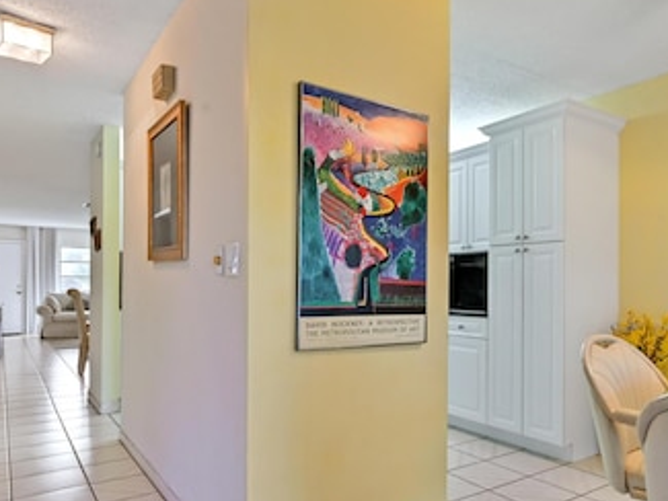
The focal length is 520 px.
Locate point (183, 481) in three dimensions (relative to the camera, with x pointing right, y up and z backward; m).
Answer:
(-0.69, -1.10, -2.44)

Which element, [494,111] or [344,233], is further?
[494,111]

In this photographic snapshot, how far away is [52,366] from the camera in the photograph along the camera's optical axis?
7.32 meters

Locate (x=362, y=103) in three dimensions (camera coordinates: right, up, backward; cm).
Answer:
(14, 58, -217)

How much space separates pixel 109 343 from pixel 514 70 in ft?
12.6

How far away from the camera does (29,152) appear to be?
5.88 metres

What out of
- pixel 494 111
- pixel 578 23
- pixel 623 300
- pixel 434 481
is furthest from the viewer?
pixel 494 111

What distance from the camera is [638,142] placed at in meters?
3.44

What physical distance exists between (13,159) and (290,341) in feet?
17.9

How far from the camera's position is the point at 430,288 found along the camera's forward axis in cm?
233

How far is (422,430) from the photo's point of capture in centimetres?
224

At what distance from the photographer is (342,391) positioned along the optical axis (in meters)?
2.04

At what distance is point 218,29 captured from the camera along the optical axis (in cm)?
225

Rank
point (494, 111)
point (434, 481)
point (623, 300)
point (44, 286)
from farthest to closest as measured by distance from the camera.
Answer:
point (44, 286), point (494, 111), point (623, 300), point (434, 481)

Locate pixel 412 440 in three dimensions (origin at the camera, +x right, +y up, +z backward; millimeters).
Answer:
(360, -853, -2207)

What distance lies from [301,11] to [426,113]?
677 mm

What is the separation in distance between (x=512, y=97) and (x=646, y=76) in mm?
887

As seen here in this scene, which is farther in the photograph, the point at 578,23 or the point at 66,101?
the point at 66,101

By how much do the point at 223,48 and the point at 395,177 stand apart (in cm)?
85

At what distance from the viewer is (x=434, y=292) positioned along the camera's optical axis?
2.34 meters

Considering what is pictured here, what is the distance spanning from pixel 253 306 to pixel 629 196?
9.45 ft

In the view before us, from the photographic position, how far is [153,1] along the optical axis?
108 inches

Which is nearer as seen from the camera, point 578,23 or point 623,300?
point 578,23
